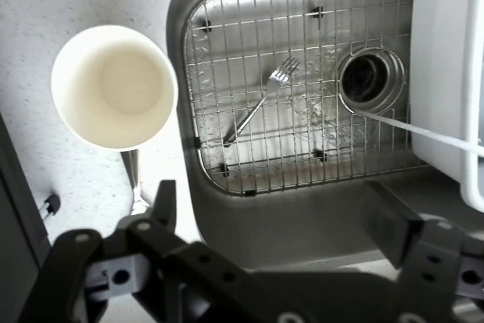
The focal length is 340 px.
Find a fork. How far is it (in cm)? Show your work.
Pixel: (280, 76)
Endpoints: (228, 146), (294, 58)
Size in pixels = sqrt((294 - 228)^2 + (146 - 58)^2) = 110 px
Real size: about 18.9 cm
Distance from the camera = focal length * real size / size in pixels = 340 * 18.9 / 110 = 58.4 cm
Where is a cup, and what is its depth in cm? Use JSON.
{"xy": [113, 78], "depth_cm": 35.3}
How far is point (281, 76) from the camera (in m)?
0.572
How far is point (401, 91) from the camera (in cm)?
62.5
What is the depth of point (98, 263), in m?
0.102
